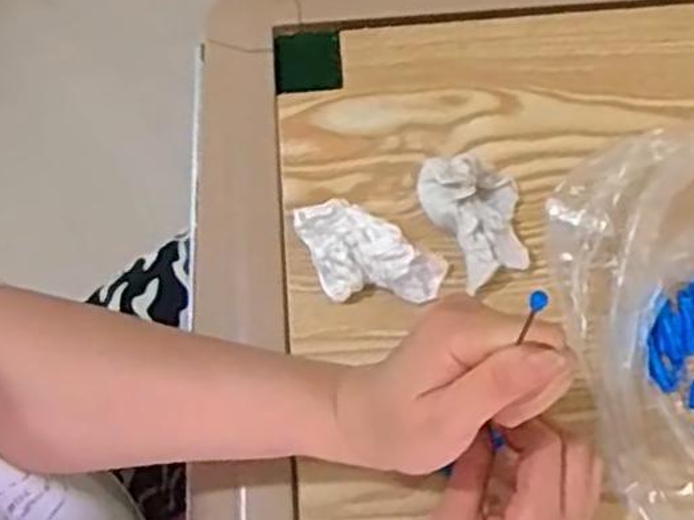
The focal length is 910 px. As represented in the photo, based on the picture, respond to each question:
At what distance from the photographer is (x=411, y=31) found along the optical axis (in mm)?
584

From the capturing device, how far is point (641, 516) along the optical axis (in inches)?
19.27

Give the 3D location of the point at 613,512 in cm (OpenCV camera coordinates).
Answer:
(14.2, 13.5, 49.1)

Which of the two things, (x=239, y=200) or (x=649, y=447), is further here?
(x=239, y=200)

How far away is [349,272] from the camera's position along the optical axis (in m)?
0.51

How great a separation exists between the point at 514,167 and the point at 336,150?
0.354 feet

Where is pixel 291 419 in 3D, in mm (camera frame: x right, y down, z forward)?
(-25, 71, 407)

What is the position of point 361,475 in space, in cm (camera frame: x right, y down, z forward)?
(0.8, 11.8, 49.9)

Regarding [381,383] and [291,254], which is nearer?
[381,383]

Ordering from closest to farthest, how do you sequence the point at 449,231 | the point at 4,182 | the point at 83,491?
1. the point at 83,491
2. the point at 449,231
3. the point at 4,182

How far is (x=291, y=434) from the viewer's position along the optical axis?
410mm

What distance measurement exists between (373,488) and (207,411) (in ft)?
0.41

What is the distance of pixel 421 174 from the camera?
21.41 inches

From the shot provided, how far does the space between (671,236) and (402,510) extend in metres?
0.21

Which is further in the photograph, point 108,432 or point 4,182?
point 4,182

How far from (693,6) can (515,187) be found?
17.8 cm

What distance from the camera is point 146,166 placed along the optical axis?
1.26m

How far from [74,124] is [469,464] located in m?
1.04

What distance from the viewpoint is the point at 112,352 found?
1.387ft

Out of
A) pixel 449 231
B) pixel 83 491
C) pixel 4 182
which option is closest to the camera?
pixel 83 491

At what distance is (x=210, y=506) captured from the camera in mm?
500

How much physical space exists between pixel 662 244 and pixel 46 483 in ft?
1.16

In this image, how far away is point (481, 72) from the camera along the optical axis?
1.885 ft
